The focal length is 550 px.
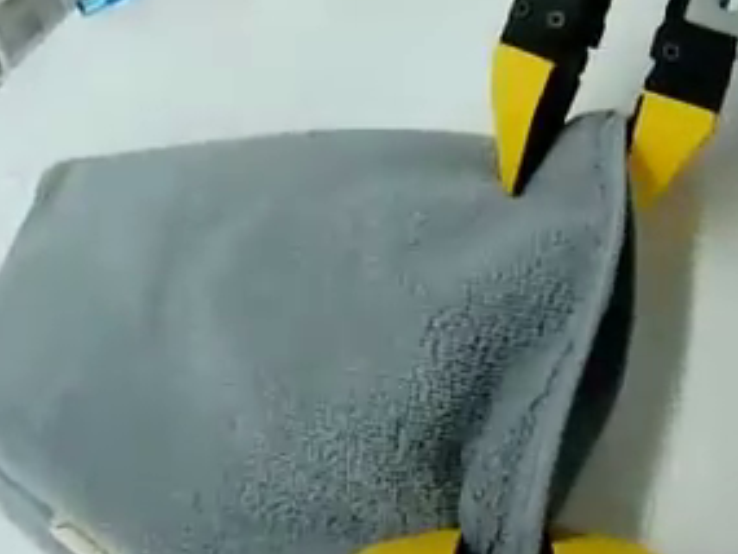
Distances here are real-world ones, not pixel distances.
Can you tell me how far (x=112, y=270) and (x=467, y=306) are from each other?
15.8cm

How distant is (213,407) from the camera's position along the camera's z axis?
155mm

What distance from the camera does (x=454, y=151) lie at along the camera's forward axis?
0.631 ft

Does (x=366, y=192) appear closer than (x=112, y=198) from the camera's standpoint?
Yes

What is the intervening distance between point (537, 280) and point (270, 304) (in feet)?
0.270

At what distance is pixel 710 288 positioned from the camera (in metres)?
0.135

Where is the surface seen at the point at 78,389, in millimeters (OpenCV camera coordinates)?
(-111, 40, 182)

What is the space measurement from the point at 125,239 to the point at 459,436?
6.92 inches

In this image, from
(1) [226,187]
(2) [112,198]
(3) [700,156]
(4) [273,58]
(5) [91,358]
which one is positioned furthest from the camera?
(4) [273,58]

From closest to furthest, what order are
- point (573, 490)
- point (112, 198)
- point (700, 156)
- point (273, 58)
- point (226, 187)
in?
1. point (573, 490)
2. point (700, 156)
3. point (226, 187)
4. point (112, 198)
5. point (273, 58)

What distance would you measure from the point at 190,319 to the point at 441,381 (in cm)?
9.5

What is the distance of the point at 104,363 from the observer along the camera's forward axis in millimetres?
186

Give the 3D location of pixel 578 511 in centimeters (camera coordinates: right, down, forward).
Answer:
(4.8, 5.7, 11.8)

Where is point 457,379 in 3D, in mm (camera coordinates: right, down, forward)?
(21, 25, 130)

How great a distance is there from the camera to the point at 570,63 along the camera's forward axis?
0.152m

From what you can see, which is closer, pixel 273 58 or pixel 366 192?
pixel 366 192

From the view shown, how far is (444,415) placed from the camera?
0.126 metres

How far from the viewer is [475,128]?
21.4 centimetres

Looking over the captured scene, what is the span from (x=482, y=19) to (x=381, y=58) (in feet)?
0.190

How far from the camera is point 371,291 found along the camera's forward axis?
0.521ft

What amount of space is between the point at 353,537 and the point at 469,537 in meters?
0.029

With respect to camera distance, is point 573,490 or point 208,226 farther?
point 208,226

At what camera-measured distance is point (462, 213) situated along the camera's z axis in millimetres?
168
